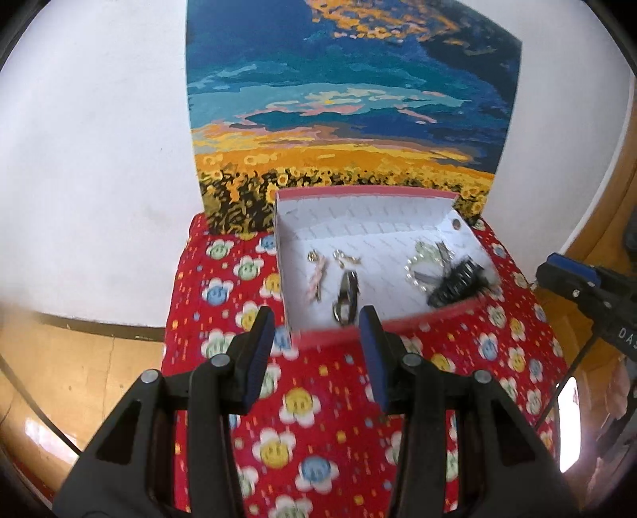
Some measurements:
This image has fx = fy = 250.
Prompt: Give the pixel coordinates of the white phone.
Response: I can't answer that: there isn't a white phone in the photo.

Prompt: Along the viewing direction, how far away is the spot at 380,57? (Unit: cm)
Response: 21.6 centimeters or so.

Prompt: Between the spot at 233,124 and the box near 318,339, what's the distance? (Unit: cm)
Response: Just about 25.9 centimeters.

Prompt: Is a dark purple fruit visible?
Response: no

